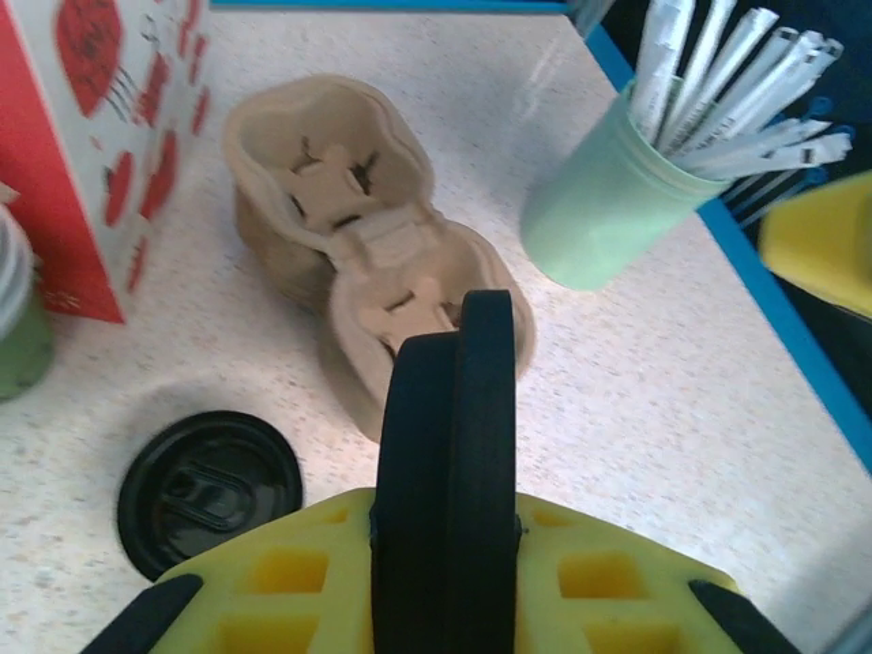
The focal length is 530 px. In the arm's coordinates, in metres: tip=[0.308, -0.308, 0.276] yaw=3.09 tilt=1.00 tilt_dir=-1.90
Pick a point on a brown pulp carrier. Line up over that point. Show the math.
Brown pulp carrier: pixel (368, 232)
Going straight down, the gripper lands at: (443, 521)
Offset right in the image ~ 0.014 m (measured parallel to the ground, though from here the point appears left of the landing spot)
Offset up in the image ~ 0.164 m
Image right, in the arm's axes = (cos(yaw), sin(yaw)) = (cos(3.09), sin(3.09)) = (-0.999, 0.052)
Image up, in the arm's axes = (-sin(yaw), cos(yaw)) = (-0.052, -0.999)
Move = offset right * image right + offset up * image up = 0.014 * (-0.999, 0.052) + 0.164 * (-0.052, -0.999) = (-0.023, -0.163) m
Target = tip + move = (0.308, -0.308) + (-0.023, -0.163) = (0.285, -0.471) m
Distance to move = sqrt((-0.023)**2 + (-0.163)**2) = 0.165 m
Lined up before the move (within 0.02 m)? 0.165 >= 0.02, so no
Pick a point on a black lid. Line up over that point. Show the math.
Black lid: pixel (210, 493)
Going straight down, the gripper lands at: (443, 521)
Offset right in the image ~ -0.042 m
Offset up in the image ~ 0.036 m
Image right, in the arm's axes = (cos(yaw), sin(yaw)) = (cos(3.09), sin(3.09)) = (-0.999, 0.052)
Image up, in the arm's axes = (-sin(yaw), cos(yaw)) = (-0.052, -0.999)
Move = offset right * image right + offset up * image up = -0.042 * (-0.999, 0.052) + 0.036 * (-0.052, -0.999) = (0.040, -0.038) m
Target = tip + move = (0.308, -0.308) + (0.040, -0.038) = (0.348, -0.346) m
Distance to move = sqrt(0.040**2 + (-0.038)**2) = 0.055 m
Lined up before the move (within 0.02 m)? 0.055 >= 0.02, so no
